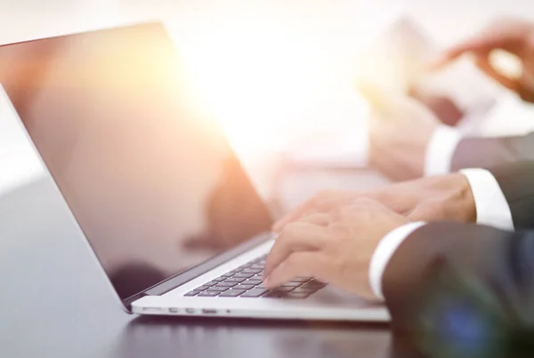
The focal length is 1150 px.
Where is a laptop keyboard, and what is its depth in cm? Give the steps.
Position in the image: (255, 285)
Opposite edges: (188, 292), (325, 285)
Size in the image = √((325 - 188)² + (292 - 285)²) = 137 px
Real size ≈ 10.5 cm
Distance = focal length × real size / size in the image = 1150 × 10.5 / 137 = 88.1 cm
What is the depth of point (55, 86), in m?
0.930
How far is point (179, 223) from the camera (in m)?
0.974
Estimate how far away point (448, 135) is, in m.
1.228
